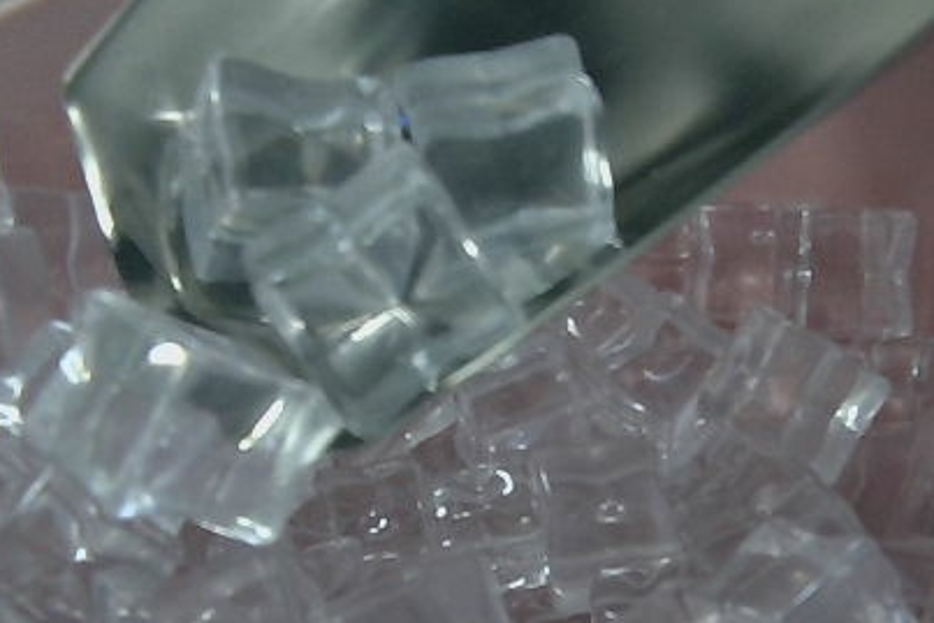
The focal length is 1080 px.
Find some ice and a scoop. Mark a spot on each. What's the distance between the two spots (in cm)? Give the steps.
Ice: pixel (504, 121), depth ≈ 10.5 cm
Scoop: pixel (731, 12), depth ≈ 11.4 cm
Offset in the image plane ≈ 2.7 cm
Depth offset = 11.4 − 10.5 = 0.9 cm
Distance = √(offset in the image plane² + depth offset²) = √(2.7² + 0.9²) = 2.8 cm
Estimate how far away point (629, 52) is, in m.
0.111
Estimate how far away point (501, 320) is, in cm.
10.7
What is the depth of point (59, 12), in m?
0.176
